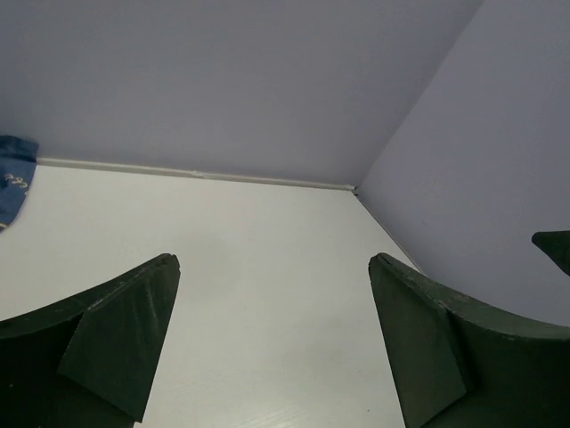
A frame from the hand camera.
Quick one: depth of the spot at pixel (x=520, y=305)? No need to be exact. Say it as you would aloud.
Seventy-six centimetres
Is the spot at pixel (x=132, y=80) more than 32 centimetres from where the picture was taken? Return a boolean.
True
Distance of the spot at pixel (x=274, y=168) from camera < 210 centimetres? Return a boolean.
True
